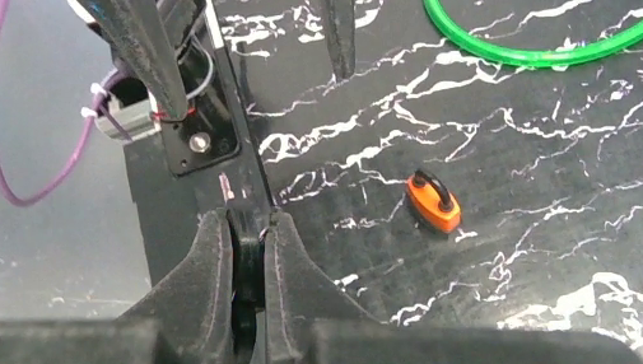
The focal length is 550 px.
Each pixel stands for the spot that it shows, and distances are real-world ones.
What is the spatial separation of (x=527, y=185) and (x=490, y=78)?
99mm

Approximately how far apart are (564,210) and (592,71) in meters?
0.122

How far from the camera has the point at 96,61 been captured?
1.875 feet

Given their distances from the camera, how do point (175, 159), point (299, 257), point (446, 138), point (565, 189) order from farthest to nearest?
1. point (175, 159)
2. point (446, 138)
3. point (565, 189)
4. point (299, 257)

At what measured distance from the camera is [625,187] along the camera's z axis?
0.425 metres

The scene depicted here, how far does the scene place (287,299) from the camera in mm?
87

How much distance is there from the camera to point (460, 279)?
0.422 m

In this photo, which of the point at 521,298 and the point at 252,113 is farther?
the point at 252,113

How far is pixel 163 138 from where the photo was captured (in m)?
0.514

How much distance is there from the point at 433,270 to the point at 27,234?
14.69 inches

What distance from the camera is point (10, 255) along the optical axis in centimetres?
49.9

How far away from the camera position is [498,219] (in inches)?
17.03

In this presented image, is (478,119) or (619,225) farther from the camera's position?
(478,119)

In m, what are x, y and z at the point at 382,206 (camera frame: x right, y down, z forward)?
(0.047, 0.019, 0.453)

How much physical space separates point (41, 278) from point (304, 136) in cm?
27.3

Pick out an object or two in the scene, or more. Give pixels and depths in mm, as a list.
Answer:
- counter (546, 124): 455 mm

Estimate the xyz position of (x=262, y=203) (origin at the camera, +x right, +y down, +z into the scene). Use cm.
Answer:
(-5.2, 1.8, 47.7)

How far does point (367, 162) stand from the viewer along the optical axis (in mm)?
470
